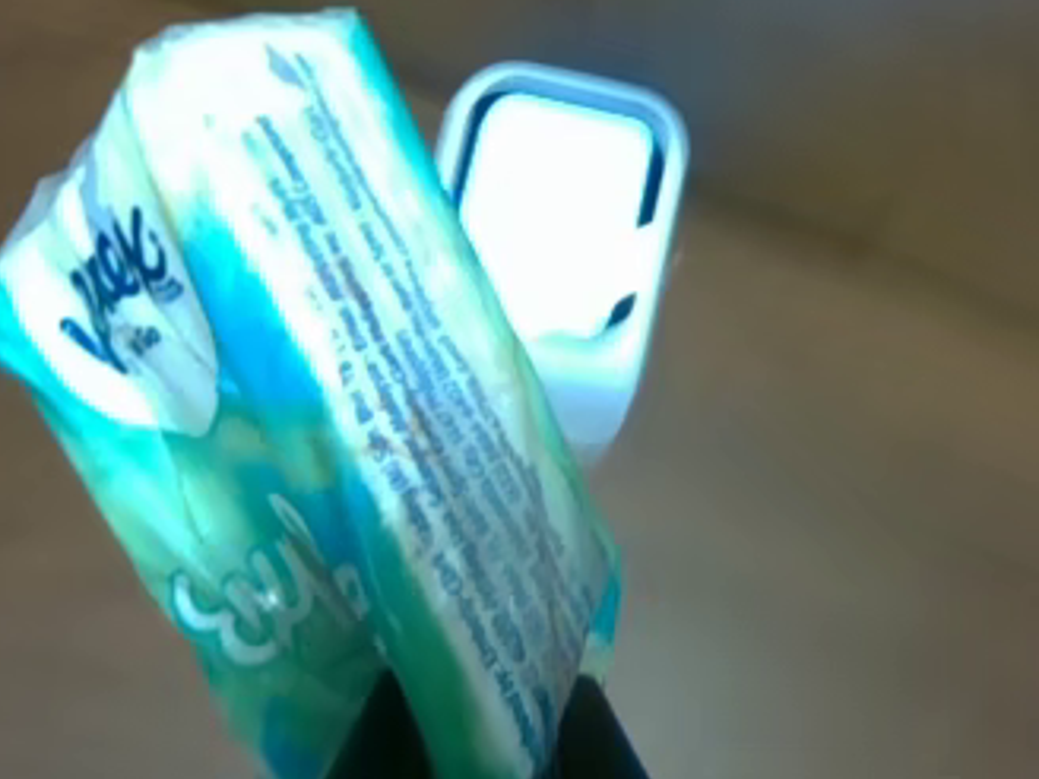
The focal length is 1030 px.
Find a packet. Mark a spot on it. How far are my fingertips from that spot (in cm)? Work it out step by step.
Where the fingertips would meet: at (502, 727), depth ≈ 9.5 cm
Packet: at (235, 308), depth ≈ 7.9 cm
Ahead = object depth - fingertip depth = 7.9 - 9.5 = -1.6 cm
Right of the fingertips ≈ -2.1 cm
Down from the fingertips ≈ -3.8 cm
Total distance = √(ahead² + right² + down²) = √((-1.6)² + (-2.1)² + (-3.8)²) = 4.6 cm
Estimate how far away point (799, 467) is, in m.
0.42
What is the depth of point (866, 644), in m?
0.39
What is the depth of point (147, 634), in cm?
36.6
